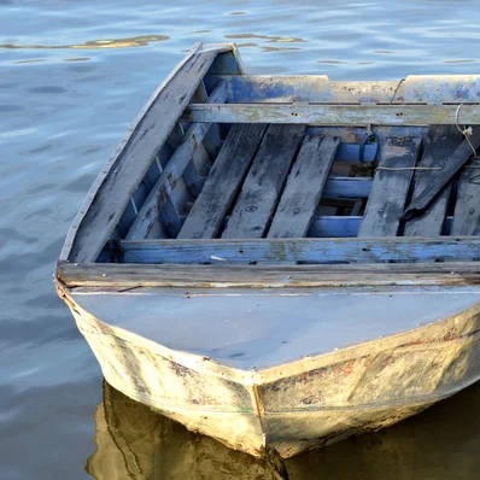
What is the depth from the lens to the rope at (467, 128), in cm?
1242.2
